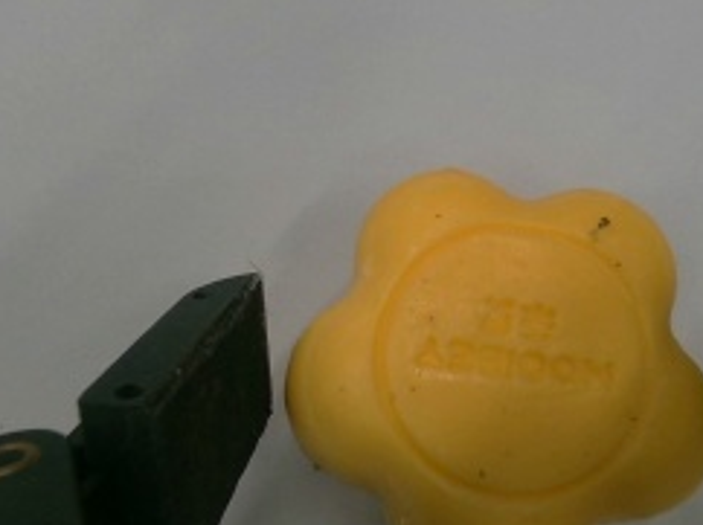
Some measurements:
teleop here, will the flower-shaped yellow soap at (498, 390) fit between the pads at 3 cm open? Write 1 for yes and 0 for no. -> 0
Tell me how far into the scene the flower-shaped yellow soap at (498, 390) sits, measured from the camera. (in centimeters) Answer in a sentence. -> Its depth is about 8.6 cm.
